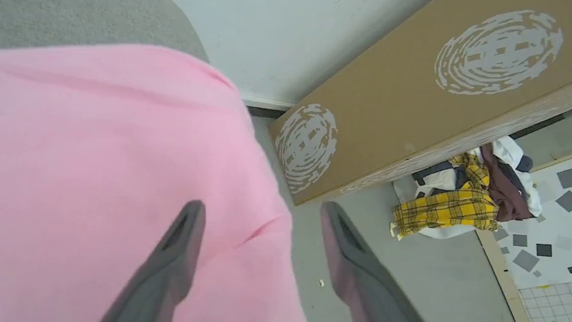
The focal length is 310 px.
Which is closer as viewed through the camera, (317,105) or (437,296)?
(317,105)

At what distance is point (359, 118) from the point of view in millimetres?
686

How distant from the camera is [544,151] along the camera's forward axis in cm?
141.1

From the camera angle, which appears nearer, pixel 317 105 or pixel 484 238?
pixel 317 105

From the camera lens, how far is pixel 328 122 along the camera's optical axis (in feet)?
2.426

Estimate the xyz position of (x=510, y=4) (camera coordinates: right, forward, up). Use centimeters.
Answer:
(33.5, 47.4, 23.5)

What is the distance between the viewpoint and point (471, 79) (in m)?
0.530

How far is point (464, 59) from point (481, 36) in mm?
40

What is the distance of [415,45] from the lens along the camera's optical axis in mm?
590

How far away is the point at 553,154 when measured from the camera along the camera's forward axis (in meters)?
1.391

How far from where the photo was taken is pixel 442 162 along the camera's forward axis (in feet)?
3.244

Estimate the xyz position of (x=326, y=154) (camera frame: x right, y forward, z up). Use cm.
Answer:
(9.4, 74.8, 1.4)

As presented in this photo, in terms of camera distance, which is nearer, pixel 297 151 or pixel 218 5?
pixel 218 5

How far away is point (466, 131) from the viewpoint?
54.6cm

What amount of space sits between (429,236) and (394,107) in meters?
0.722

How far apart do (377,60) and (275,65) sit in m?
0.218

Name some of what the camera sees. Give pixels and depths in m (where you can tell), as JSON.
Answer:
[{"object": "brown board", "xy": [458, 90], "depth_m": 0.546}, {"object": "garment", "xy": [54, 196]}]

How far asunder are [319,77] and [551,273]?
1.454 m
